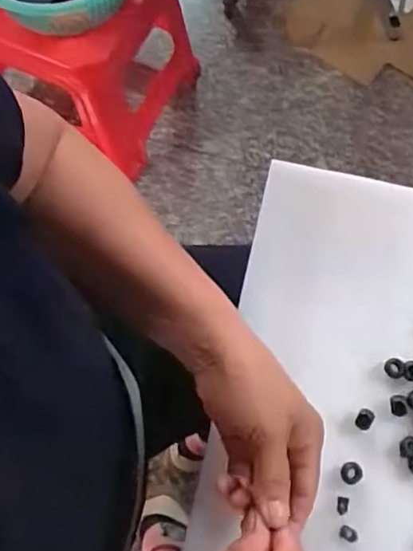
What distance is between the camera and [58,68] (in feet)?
2.79

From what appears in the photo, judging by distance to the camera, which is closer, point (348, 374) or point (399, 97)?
point (348, 374)

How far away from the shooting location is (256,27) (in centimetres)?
120.7

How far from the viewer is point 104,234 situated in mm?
414

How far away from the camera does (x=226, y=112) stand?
114.4cm

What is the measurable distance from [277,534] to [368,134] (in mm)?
923

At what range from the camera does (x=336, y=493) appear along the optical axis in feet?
1.42

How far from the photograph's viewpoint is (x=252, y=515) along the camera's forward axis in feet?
1.21

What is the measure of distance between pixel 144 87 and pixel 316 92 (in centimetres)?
34.8

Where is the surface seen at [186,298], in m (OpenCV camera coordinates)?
(-0.013, 0.015, 0.398)

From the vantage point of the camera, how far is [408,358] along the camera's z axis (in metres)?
0.46

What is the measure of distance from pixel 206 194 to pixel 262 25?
16.30 inches

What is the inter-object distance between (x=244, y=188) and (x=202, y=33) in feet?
1.21

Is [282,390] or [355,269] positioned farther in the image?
[355,269]

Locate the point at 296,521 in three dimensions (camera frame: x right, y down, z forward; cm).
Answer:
(5.8, 15.7, 38.2)

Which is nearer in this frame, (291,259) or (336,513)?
(336,513)

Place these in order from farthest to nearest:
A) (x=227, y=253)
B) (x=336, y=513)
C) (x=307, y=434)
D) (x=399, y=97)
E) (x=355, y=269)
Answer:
(x=399, y=97) → (x=227, y=253) → (x=355, y=269) → (x=336, y=513) → (x=307, y=434)

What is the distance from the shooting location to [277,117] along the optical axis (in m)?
1.15

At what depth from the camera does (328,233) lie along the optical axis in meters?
0.48

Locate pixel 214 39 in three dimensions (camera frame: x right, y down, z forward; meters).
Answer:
(0.015, -0.494, 1.199)

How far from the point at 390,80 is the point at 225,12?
0.38 m

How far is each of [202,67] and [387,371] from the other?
0.89 metres

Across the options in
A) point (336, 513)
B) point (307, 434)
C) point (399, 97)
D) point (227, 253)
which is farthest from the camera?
point (399, 97)
